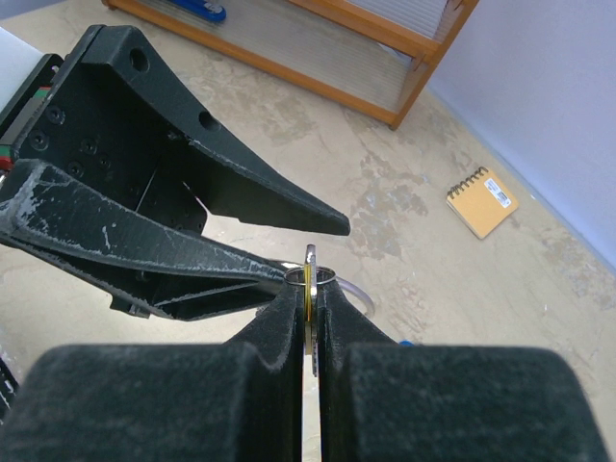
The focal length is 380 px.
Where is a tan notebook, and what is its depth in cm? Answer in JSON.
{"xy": [481, 202], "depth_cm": 57.6}
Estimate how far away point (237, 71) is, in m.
0.585
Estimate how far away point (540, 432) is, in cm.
3.0
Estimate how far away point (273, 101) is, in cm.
57.8
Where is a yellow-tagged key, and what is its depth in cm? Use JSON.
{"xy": [307, 277], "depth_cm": 12.9}
